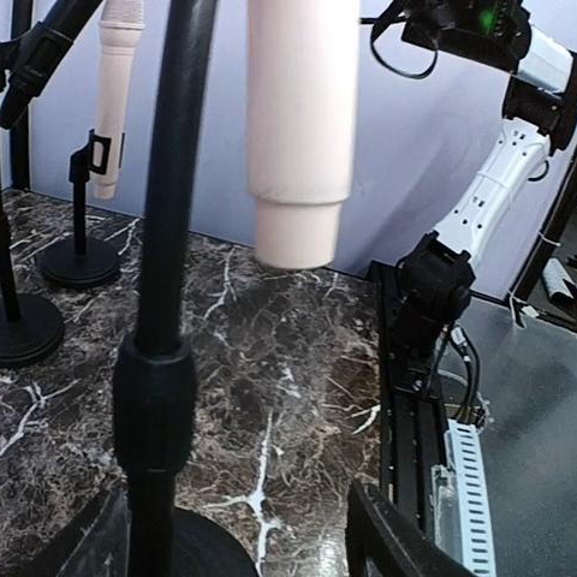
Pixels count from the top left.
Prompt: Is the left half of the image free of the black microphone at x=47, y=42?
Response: No

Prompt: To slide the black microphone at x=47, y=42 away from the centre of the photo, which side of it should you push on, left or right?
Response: Right

